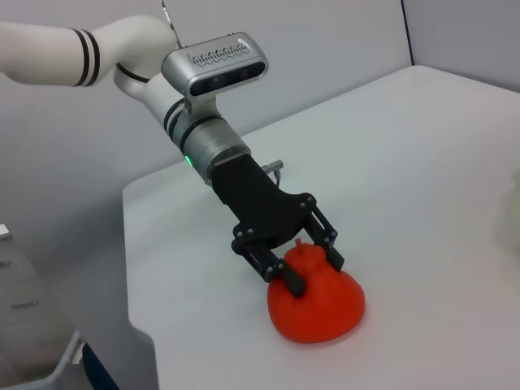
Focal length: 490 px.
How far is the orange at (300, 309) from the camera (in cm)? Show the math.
Physical span ≈ 7.4 cm
Edges: (279, 332), (337, 272)
Apparent span = √((337 − 279)² + (332 − 272)²) = 83 px
Distance from the camera = focal length × physical span / apparent span = 490 × 7.4 / 83 = 43.7 cm
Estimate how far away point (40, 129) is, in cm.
79.3
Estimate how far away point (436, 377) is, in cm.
36.6
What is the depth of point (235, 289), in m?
0.527
